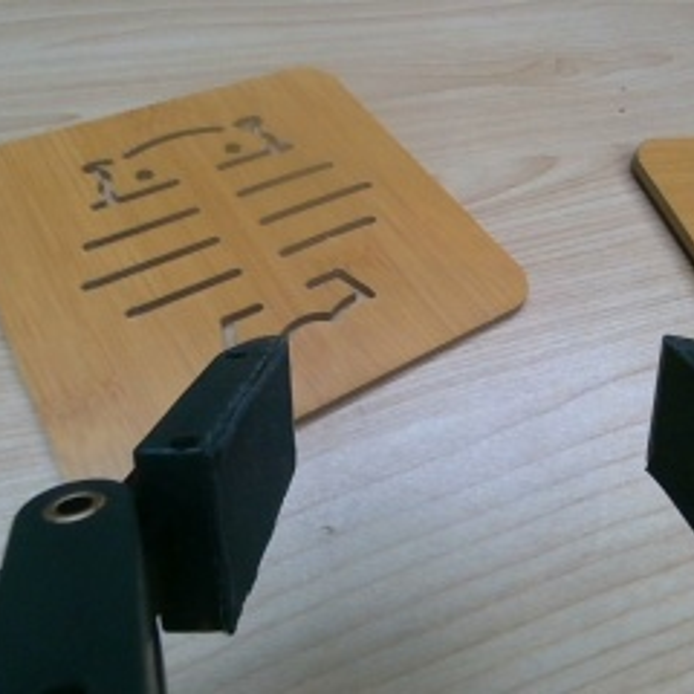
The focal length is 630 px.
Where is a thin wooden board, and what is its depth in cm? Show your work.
Position in the image: (221, 218)
Edges: (5, 328), (435, 184)
Span in the image = √((435 - 5)² + (328 - 184)²) = 453 px
True span ≈ 14.1 cm
Depth = focal length × true span / span in the image = 630 × 14.1 / 453 = 19.6 cm
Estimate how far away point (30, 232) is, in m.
0.189
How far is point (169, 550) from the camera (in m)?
0.071
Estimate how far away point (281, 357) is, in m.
0.098
